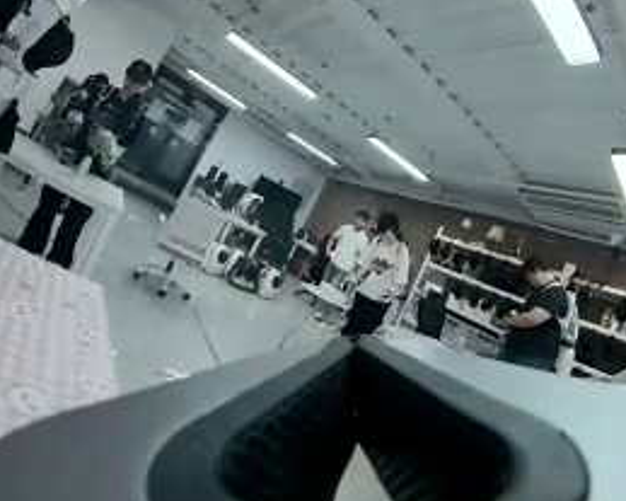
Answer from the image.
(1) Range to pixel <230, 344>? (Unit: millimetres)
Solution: Depth: 2931 mm.
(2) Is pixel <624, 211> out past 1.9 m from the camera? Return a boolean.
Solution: True
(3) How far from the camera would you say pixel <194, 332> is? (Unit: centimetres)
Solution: It's 279.3 cm away.
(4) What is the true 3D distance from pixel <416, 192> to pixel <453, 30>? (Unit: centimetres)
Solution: They're about 248.6 cm apart.
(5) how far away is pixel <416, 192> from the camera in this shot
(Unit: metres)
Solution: About 4.503 m.
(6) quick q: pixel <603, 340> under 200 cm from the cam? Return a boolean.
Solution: False
